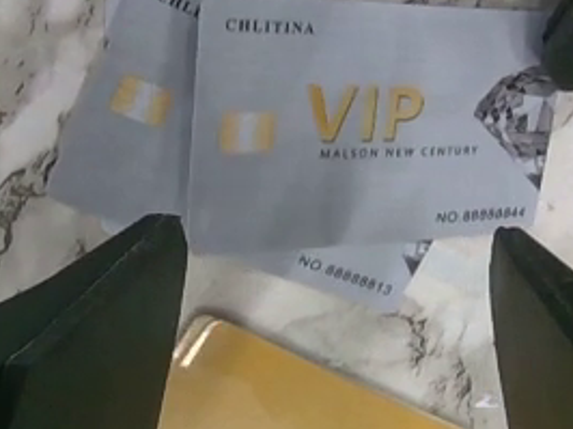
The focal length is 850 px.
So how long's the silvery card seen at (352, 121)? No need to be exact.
~3 inches
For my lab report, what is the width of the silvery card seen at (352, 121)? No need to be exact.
~2 inches
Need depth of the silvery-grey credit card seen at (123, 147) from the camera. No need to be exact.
~7 inches
